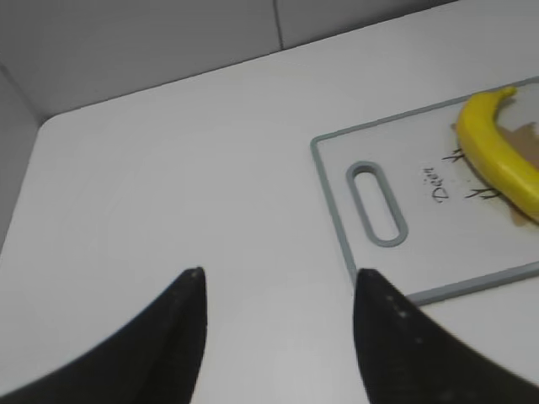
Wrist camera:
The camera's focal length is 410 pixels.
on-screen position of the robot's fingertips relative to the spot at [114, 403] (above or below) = above
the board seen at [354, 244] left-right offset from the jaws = 8.0 cm to the right
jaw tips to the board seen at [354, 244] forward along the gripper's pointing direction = 26.2 cm
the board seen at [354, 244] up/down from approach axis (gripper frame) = 12.2 cm down
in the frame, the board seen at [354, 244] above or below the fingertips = above
